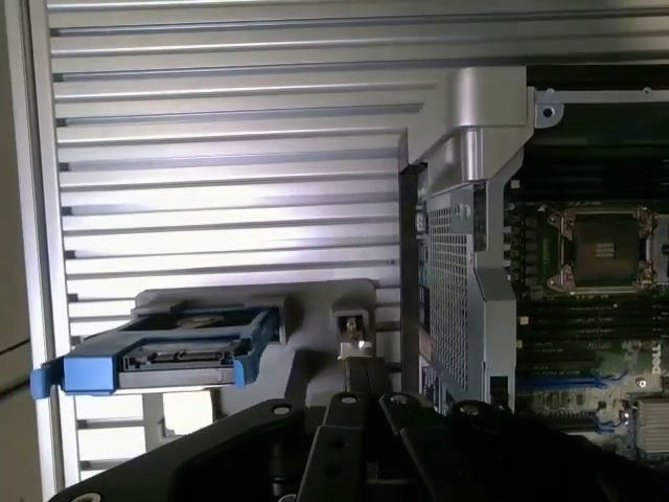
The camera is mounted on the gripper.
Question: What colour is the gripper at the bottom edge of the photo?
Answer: Black

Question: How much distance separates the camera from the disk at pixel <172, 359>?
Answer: 22.8 cm.

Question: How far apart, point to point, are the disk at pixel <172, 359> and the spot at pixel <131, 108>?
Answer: 25.9 cm.

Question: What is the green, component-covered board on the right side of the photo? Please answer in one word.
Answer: Motherboard

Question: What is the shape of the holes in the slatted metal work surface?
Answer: Long, narrow slots

